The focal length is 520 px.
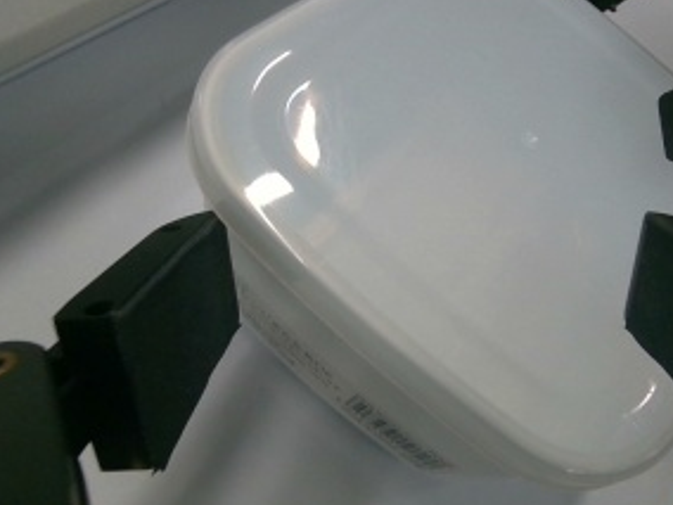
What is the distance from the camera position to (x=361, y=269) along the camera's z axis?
0.295ft

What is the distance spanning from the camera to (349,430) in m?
0.139

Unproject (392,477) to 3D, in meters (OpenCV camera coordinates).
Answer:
(0.015, 0.060, 0.135)

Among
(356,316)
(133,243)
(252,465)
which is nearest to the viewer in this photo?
(356,316)

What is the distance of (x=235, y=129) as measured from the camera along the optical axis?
95 millimetres

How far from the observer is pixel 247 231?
86mm

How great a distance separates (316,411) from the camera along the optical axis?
14.0 cm

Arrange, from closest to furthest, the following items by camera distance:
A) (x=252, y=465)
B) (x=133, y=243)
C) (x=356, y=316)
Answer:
(x=356, y=316) < (x=252, y=465) < (x=133, y=243)

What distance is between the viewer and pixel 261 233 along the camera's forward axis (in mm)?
88

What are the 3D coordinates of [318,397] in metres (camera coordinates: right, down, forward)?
(-0.004, 0.039, 0.141)

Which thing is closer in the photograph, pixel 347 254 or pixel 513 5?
pixel 347 254

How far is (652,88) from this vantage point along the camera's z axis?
0.139 metres

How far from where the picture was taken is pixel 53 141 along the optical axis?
0.162 meters

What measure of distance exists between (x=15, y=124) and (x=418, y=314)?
0.138 m

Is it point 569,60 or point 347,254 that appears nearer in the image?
point 347,254

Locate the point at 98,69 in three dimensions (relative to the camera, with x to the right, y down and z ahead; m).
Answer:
(-0.077, -0.059, 0.177)

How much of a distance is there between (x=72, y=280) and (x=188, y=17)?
10.9cm

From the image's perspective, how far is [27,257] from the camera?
14.4 cm

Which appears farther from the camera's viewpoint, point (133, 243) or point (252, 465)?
point (133, 243)

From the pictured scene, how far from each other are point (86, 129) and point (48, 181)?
21mm

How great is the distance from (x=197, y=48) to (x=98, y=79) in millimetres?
36

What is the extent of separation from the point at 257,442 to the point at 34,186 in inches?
3.73

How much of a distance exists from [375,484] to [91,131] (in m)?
0.133
